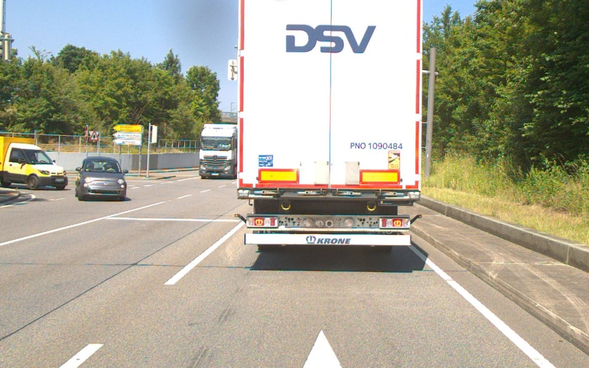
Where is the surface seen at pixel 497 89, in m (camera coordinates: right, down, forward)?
(7.68, -3.42, 27.02)

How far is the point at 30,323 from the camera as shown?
7088 millimetres

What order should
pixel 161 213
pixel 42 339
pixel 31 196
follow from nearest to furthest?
1. pixel 42 339
2. pixel 161 213
3. pixel 31 196

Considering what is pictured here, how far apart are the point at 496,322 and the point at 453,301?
1028 millimetres

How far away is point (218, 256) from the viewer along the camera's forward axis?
12121mm

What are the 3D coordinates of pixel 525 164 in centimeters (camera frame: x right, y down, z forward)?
(735, -59, 2269)

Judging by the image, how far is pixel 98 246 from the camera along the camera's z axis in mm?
13204

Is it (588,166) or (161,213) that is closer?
(588,166)

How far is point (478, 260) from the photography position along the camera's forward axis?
1076 cm

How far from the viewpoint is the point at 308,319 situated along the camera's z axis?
7.25 m

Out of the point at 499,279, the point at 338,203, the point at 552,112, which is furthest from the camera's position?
the point at 552,112

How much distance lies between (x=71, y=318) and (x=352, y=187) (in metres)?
4.27

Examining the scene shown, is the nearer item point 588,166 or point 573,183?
point 588,166

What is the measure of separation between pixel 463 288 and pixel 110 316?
4360 mm

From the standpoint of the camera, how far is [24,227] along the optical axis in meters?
16.7

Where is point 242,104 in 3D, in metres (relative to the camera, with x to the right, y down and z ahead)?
(-0.71, -1.04, 10.05)

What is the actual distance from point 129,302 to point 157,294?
1.79ft

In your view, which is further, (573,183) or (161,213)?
(161,213)

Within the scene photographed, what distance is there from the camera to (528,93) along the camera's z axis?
2053 centimetres

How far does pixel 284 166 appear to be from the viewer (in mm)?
10419

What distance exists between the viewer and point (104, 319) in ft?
23.6

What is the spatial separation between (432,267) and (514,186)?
10238mm

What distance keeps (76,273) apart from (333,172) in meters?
3.73
